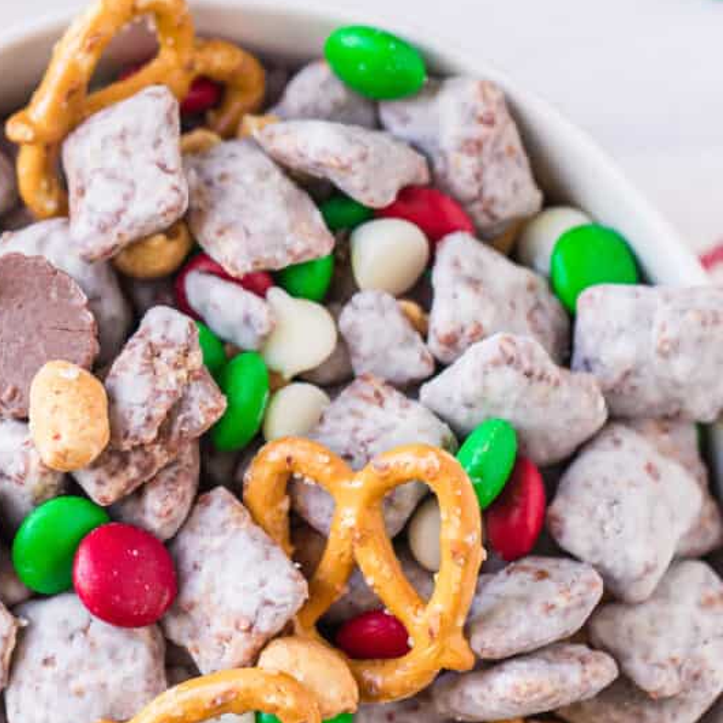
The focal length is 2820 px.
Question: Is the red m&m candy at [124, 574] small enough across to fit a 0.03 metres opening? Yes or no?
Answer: yes

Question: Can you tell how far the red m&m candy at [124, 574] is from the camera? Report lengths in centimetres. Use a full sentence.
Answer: The estimated depth of the red m&m candy at [124, 574] from the camera is 35.4 centimetres.

